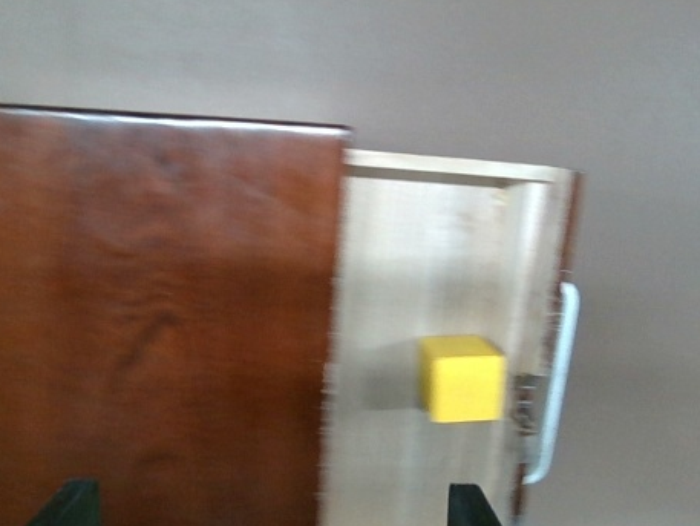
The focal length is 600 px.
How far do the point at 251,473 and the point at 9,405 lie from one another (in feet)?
0.498

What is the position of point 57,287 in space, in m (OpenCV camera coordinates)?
(-0.168, 0.014, 0.330)

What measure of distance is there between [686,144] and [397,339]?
0.354 m

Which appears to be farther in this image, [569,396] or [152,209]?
[569,396]

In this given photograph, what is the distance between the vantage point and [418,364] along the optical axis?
0.468m

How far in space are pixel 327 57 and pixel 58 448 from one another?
0.377 metres

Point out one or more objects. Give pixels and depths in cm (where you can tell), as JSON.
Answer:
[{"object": "box lid", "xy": [109, 358], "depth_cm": 34.2}, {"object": "handle", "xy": [558, 379]}, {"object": "yellow block", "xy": [461, 376], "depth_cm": 42.6}]

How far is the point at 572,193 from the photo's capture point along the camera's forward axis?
395 millimetres

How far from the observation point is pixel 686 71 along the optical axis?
1.873 ft

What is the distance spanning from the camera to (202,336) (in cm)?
34.7

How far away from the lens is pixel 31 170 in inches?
12.41

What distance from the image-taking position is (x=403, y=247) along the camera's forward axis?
1.470 ft

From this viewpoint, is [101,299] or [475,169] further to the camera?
[475,169]

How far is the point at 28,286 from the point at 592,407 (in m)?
0.548

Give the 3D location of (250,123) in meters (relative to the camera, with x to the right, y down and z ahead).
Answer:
(-0.055, -0.077, 0.328)

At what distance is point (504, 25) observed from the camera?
54.1 centimetres

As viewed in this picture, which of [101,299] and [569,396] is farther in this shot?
[569,396]

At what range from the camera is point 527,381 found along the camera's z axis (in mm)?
419
